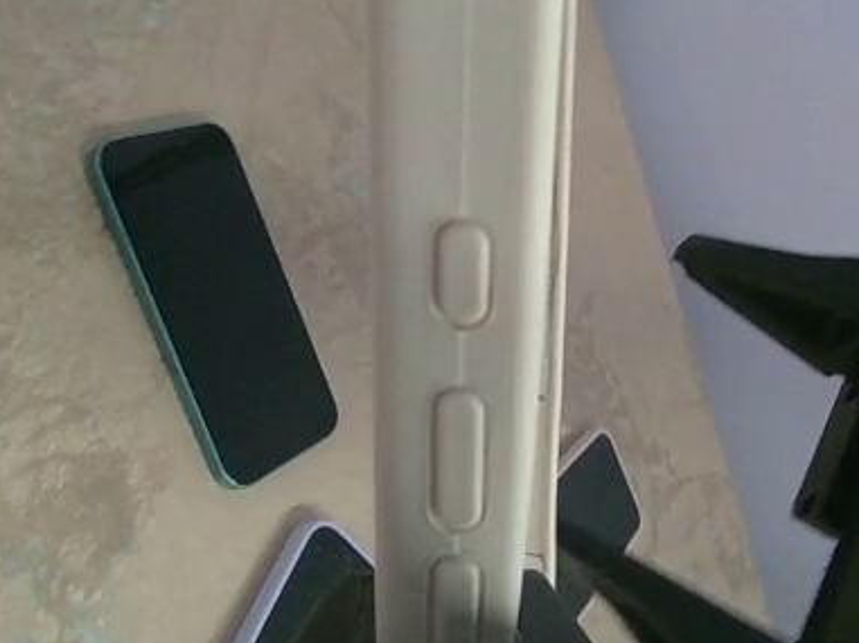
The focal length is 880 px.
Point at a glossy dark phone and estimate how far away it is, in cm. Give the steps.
Pixel: (172, 190)
Edges: (151, 134), (285, 462)
Size in pixels = sqrt((285 - 151)**2 + (462 - 134)**2) = 354 px
Physical size ~ 14.5 cm
Depth = focal length * physical size / size in pixels = 880 * 14.5 / 354 = 36.0 cm
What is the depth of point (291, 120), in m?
0.43
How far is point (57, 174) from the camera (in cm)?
32.8
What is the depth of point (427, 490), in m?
0.07
